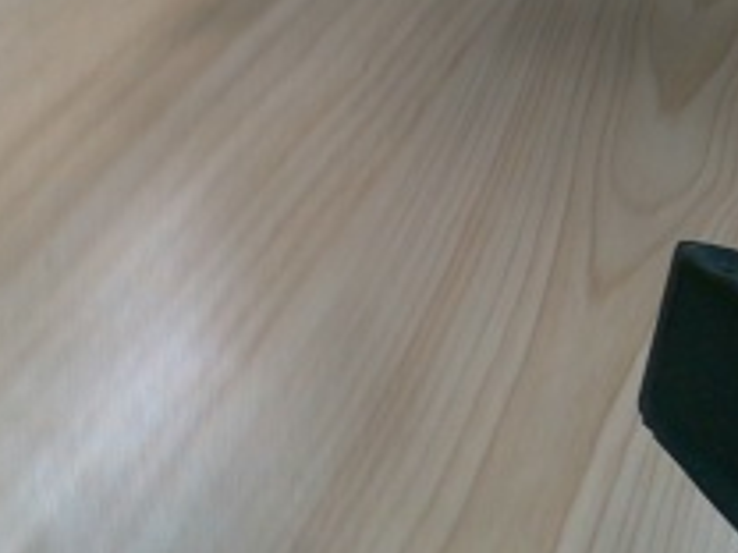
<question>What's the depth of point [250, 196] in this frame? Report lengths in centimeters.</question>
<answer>18 centimeters.</answer>
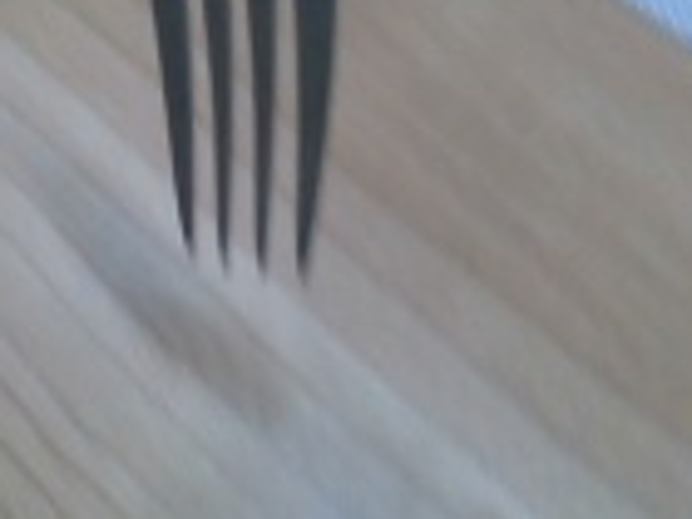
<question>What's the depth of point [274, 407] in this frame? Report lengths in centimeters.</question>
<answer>15 centimeters.</answer>
